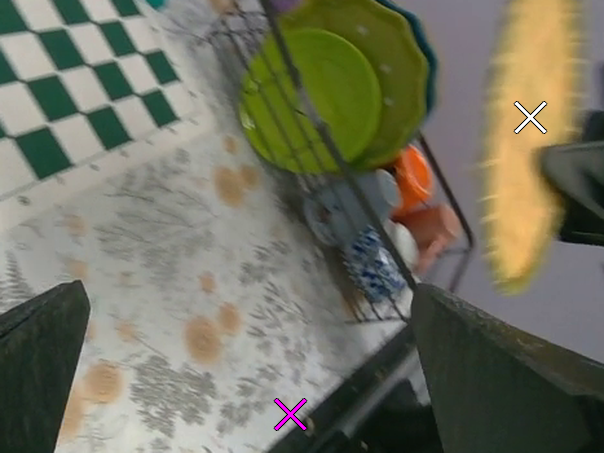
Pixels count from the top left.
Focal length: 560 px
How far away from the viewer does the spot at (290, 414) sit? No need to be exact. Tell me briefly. Depth: 0.52 metres.
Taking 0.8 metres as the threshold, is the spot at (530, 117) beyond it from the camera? no
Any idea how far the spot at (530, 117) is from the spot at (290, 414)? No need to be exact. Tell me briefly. Looks like 0.34 metres.
